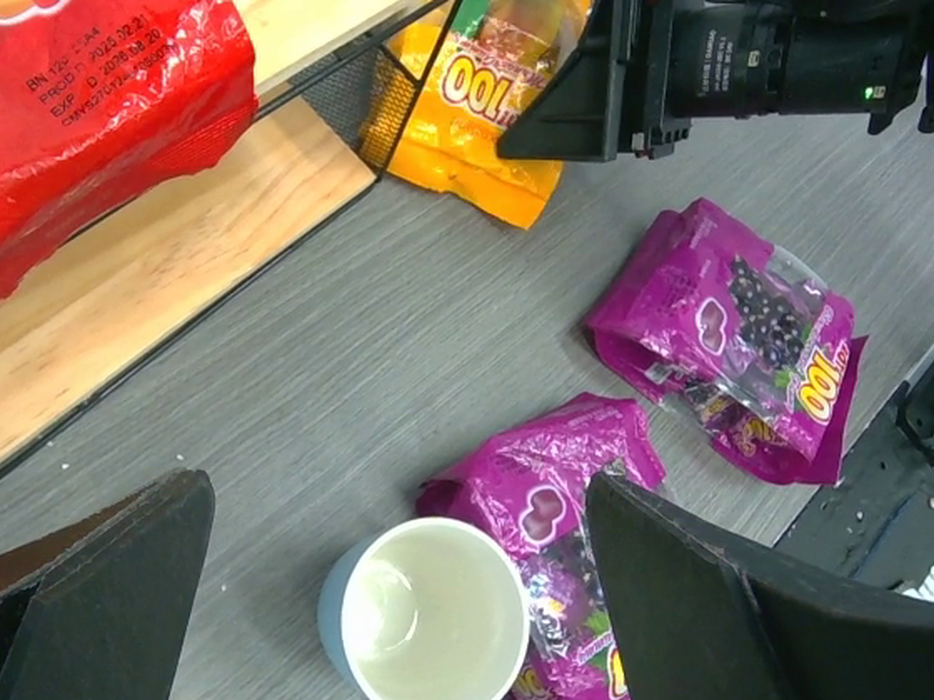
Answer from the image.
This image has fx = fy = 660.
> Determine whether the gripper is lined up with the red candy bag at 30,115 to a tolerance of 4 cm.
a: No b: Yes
a: No
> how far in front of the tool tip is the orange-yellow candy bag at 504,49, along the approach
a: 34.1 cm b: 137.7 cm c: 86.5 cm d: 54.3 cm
a: 34.1 cm
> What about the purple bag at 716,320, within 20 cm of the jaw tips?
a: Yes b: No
b: No
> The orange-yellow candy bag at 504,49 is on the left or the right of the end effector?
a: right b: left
a: right
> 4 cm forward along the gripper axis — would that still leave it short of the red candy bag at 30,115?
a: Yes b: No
a: Yes
